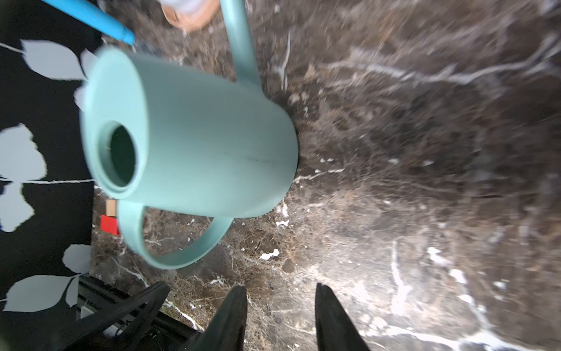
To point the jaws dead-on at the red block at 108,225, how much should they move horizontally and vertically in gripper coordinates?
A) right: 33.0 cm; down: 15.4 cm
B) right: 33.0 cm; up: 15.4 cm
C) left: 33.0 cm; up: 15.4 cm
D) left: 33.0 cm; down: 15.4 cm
D) left: 33.0 cm; down: 15.4 cm
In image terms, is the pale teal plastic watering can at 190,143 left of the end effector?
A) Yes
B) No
A) Yes
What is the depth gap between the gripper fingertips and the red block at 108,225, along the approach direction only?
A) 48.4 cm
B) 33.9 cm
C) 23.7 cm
C) 23.7 cm
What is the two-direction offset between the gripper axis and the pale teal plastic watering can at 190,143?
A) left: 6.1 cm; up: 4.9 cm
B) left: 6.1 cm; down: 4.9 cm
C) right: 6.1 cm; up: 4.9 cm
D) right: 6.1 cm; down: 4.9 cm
A) left: 6.1 cm; up: 4.9 cm
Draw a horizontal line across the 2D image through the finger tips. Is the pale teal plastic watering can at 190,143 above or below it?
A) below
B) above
B) above
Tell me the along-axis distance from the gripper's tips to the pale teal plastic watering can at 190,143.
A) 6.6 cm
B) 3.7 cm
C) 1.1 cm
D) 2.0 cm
A) 6.6 cm
